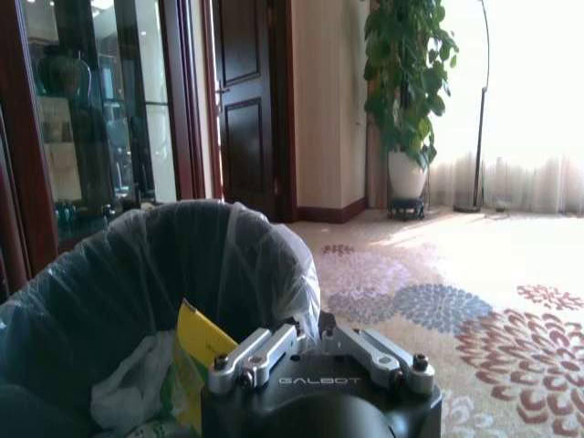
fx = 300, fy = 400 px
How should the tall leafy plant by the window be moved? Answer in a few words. Hold its pot, not the leaves
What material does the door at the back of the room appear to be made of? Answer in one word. Wood
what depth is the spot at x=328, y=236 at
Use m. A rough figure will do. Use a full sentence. The camera sees the spot at x=328, y=236 at a depth of 2.1 m.
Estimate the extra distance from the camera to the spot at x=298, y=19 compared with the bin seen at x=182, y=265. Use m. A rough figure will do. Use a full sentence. With the bin seen at x=182, y=265 set to zero depth, the spot at x=298, y=19 sits at 2.1 m.
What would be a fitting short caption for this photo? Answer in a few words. Robot gripper beside a lined trash bin
